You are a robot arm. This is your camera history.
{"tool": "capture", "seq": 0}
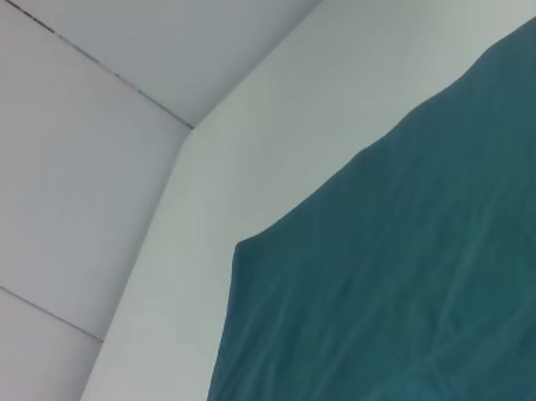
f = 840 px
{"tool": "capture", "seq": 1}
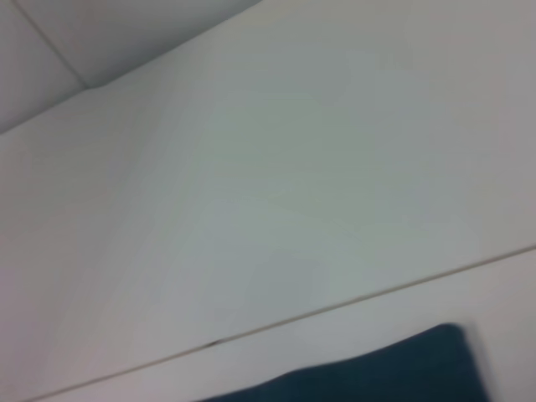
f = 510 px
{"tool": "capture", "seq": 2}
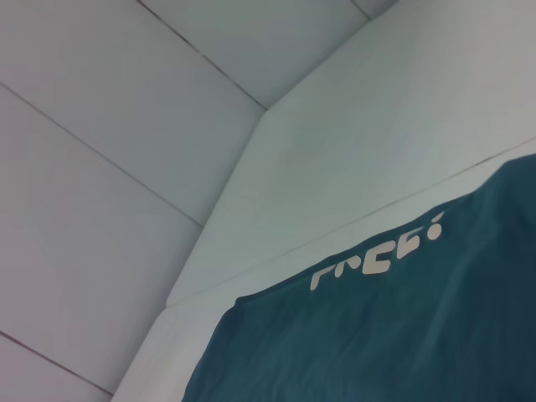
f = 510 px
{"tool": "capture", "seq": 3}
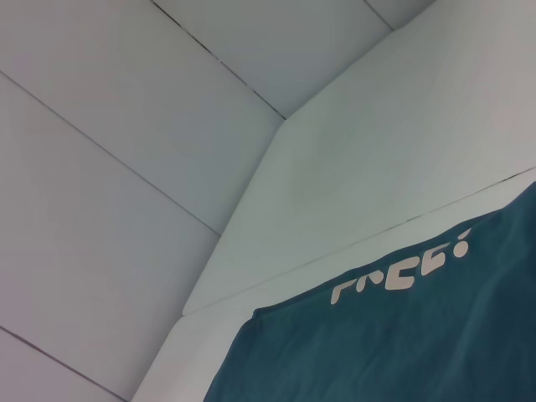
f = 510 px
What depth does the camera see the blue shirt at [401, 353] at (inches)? Approximately 16.0 in
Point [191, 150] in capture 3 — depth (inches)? Approximately 45.0 in
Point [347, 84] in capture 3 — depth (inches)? Approximately 41.7 in
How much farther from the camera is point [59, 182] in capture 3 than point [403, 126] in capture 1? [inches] 20.9 in
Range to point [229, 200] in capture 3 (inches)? Approximately 45.9 in
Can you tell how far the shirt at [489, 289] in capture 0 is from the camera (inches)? Approximately 17.9 in
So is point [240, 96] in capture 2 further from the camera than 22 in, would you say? Yes
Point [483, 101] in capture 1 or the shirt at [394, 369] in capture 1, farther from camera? Point [483, 101] in capture 1
